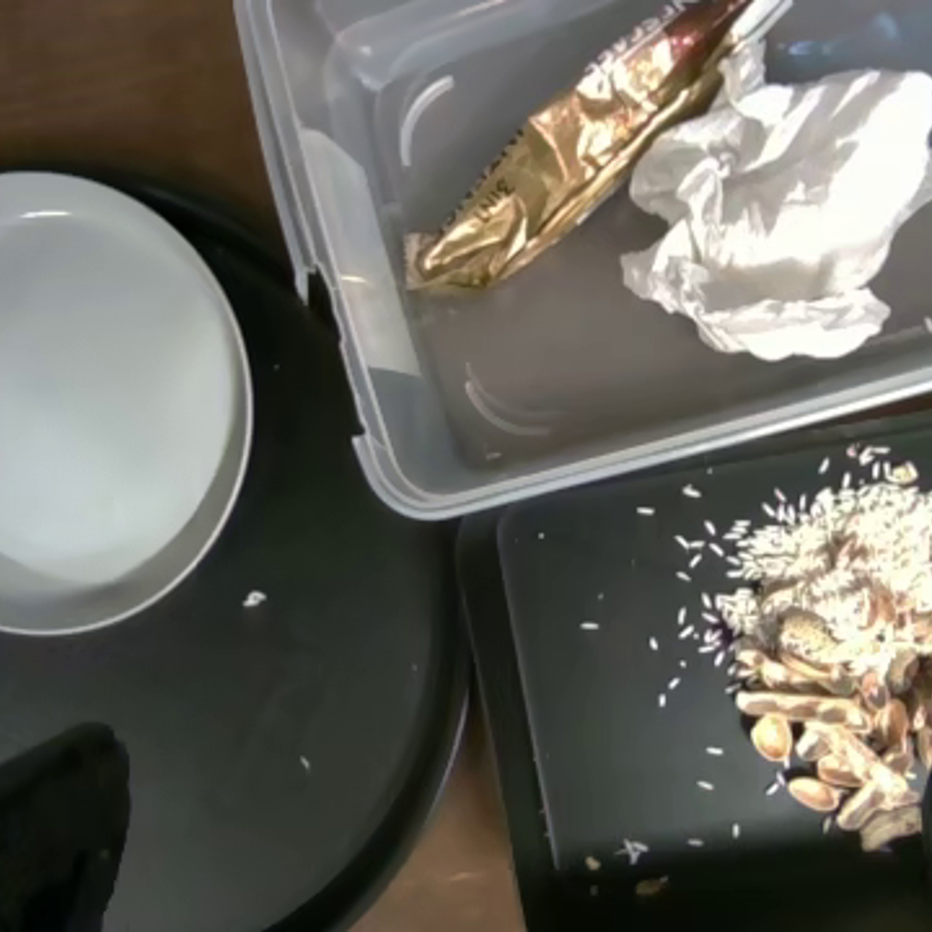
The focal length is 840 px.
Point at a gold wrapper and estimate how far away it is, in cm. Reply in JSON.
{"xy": [645, 89], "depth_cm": 30.3}
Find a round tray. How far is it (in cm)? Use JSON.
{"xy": [278, 702], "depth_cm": 35.4}
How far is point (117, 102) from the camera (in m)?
0.35
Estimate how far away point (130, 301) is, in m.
0.35
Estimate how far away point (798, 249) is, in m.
0.28
